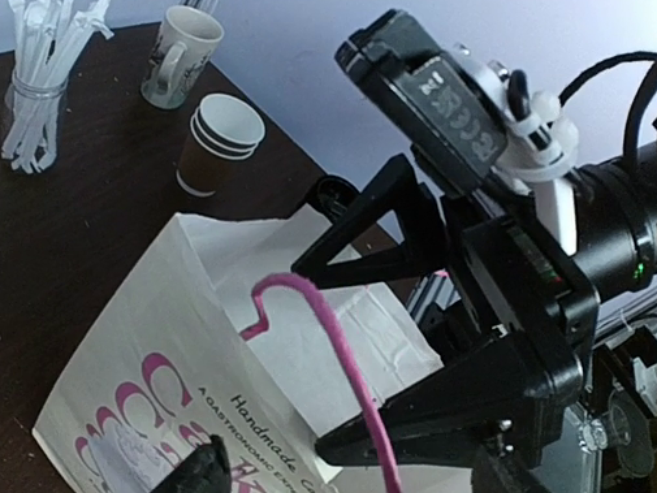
camera-to-point 534,245 distance: 5.3 in
camera-to-point 482,167 distance: 4.6 in
camera-to-point 4,168 distance: 16.2 in
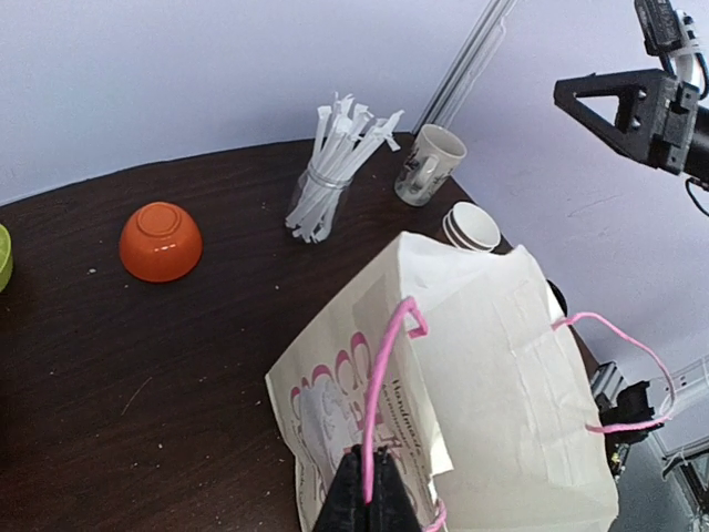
camera-to-point 602,109 distance: 22.4 in
camera-to-point 142,26 distance: 13.6 in
camera-to-point 149,371 distance: 14.2 in
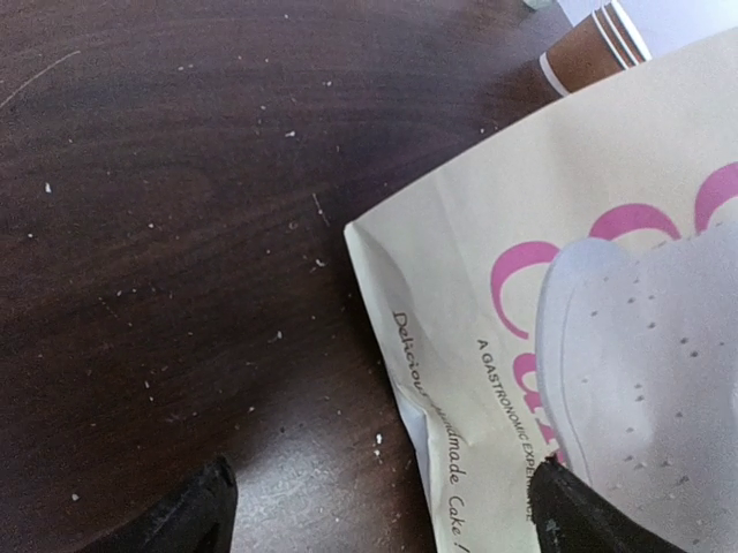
camera-to-point 155,173 distance: 5.8 in
camera-to-point 343,457 distance: 6.7 in
camera-to-point 368,153 distance: 8.3 in
